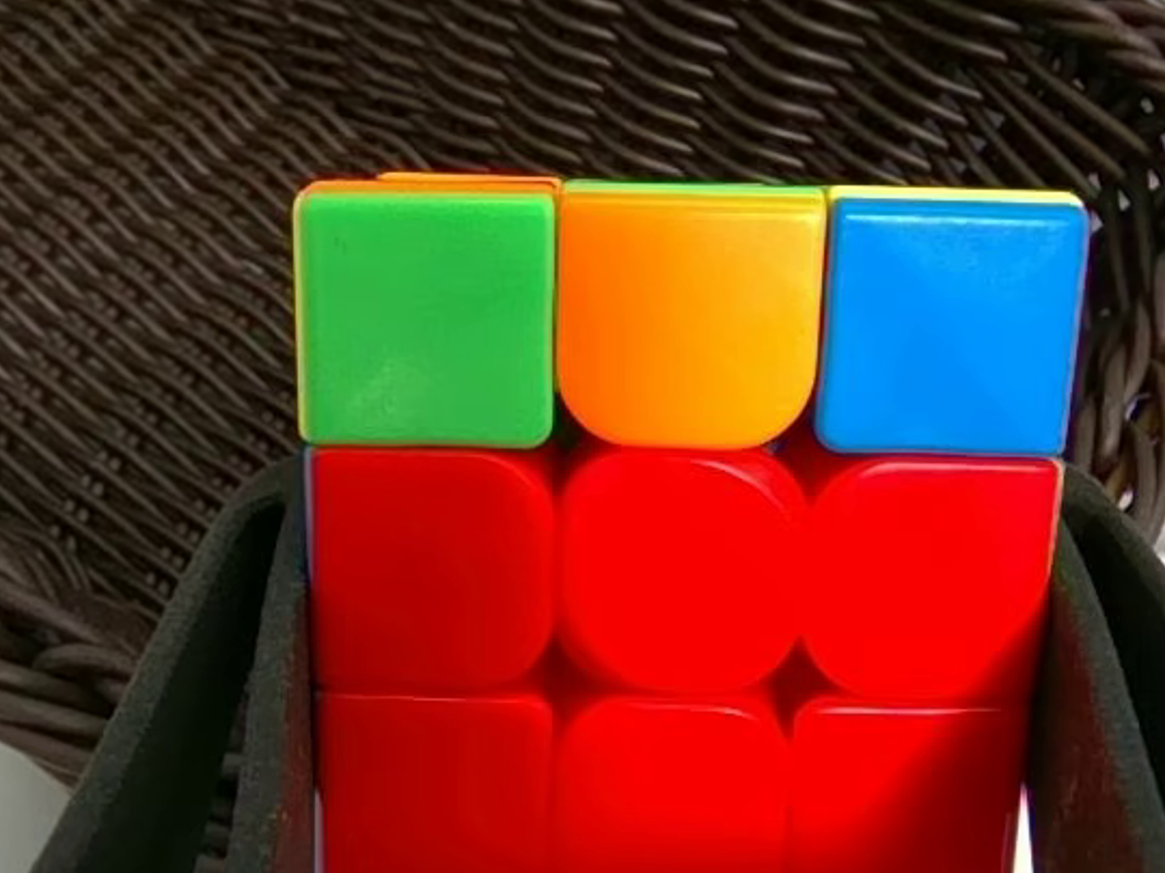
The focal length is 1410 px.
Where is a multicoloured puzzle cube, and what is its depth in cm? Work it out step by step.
Pixel: (684, 399)
Edge pixels: (311, 536), (1049, 555)
Apparent size = √((1049 − 311)² + (555 − 536)²) = 738 px
Physical size ≈ 6.0 cm
Depth = focal length × physical size / apparent size = 1410 × 6.0 / 738 = 11.5 cm
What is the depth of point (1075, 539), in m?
0.123
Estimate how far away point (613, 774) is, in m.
0.119
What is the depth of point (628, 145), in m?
0.286
